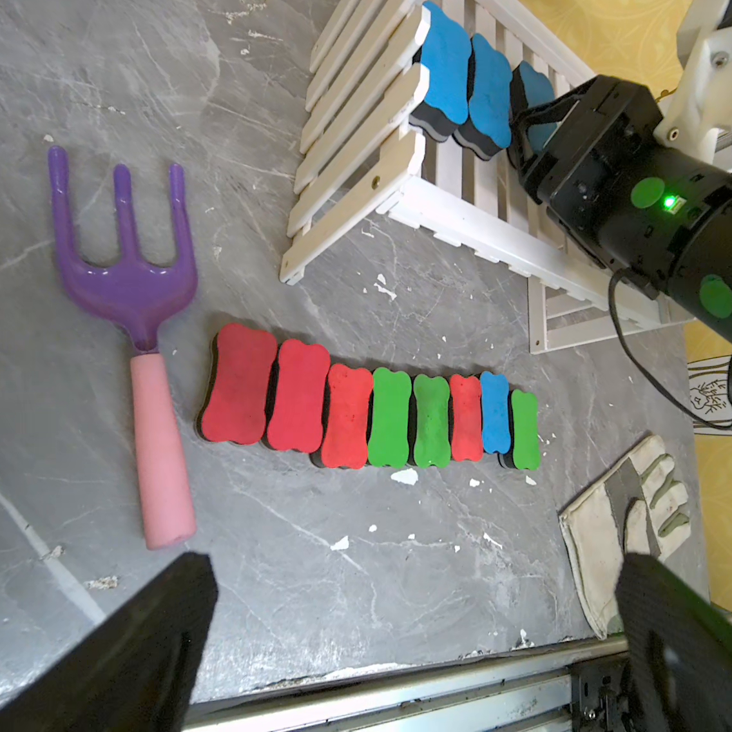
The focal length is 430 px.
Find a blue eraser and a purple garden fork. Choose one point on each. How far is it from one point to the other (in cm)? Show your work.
Blue eraser: at (494, 384), depth ≈ 41.5 cm
Purple garden fork: at (133, 292), depth ≈ 26.2 cm
Offset across the image ≈ 25.9 cm
Depth offset = 41.5 - 26.2 = 15.3 cm
Straight-line distance = √(offset across the image² + depth offset²) = √(25.9² + 15.3²) = 30.1 cm
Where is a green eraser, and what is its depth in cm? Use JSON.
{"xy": [391, 384], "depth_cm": 34.6}
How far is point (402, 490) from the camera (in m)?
0.353
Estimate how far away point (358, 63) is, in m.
0.280
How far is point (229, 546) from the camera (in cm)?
27.3
